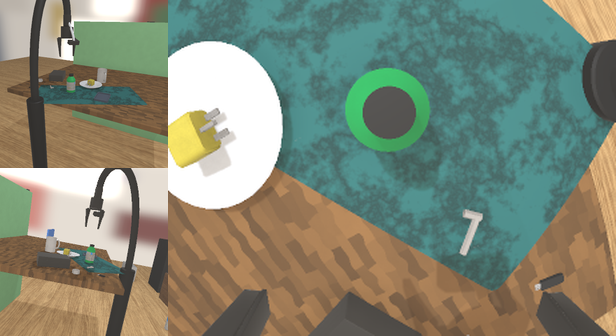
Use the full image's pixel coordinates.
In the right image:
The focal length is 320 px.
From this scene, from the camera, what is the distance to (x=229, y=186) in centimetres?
29.3

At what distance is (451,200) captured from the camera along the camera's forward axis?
317 millimetres

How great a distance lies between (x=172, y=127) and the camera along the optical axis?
0.806 feet

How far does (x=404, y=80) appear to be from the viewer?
0.663ft

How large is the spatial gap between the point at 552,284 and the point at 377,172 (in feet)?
0.815

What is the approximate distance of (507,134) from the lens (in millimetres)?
305

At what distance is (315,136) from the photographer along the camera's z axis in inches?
11.76

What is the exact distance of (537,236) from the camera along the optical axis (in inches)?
13.01

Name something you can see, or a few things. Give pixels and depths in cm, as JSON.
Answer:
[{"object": "plug", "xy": [550, 282], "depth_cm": 33.9}, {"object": "charger", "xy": [194, 136], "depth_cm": 24.9}, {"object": "hex key", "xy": [472, 228], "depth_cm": 31.7}, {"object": "plate", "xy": [240, 112], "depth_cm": 28.6}, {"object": "bottle", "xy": [387, 109], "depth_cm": 18.0}]

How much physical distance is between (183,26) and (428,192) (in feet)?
1.010

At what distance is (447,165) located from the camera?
31.0cm

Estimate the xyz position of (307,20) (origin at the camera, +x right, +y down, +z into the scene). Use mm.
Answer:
(-76, -138, 274)

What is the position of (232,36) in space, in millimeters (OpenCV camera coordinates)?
(-152, -131, 273)
